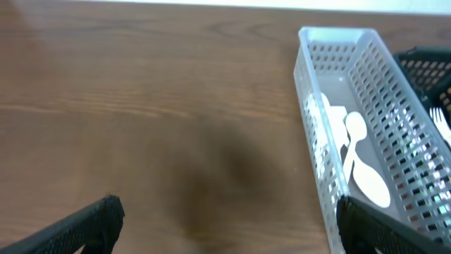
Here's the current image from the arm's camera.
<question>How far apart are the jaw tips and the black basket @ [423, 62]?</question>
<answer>42.6 cm</answer>
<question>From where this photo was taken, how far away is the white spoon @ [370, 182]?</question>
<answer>31.6 cm</answer>
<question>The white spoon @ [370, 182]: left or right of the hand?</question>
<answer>Right</answer>
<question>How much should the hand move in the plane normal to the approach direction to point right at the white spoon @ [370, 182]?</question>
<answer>Right: 20.0 cm and down: 13.5 cm</answer>
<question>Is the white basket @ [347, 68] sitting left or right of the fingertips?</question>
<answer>Right</answer>
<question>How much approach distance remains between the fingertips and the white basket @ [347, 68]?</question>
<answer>36.0 cm</answer>
